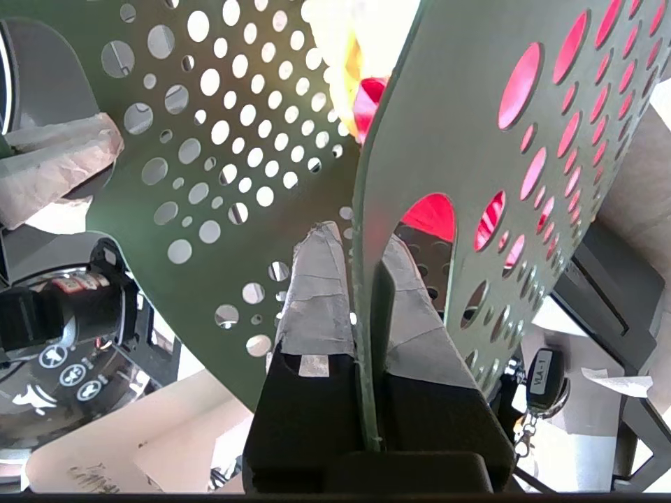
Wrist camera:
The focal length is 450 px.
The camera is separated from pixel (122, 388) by 111.7 cm.
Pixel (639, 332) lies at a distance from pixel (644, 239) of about 20.9 cm.
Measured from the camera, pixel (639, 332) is 43.5 cm away.
